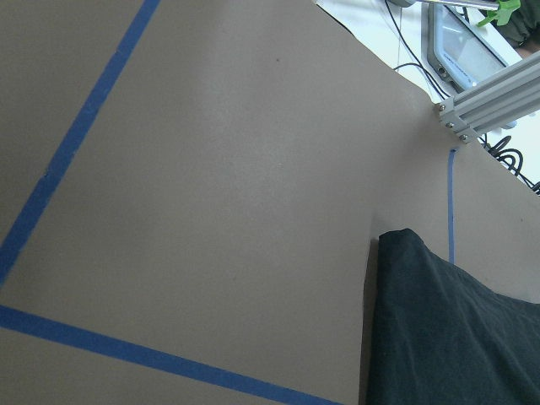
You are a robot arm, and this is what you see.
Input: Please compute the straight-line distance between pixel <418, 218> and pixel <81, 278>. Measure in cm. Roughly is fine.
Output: 35
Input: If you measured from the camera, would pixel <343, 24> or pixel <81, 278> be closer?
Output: pixel <81, 278>
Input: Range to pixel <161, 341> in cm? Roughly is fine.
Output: 24
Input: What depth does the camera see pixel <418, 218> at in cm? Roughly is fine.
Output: 44
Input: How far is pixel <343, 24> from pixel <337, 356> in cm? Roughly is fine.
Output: 56
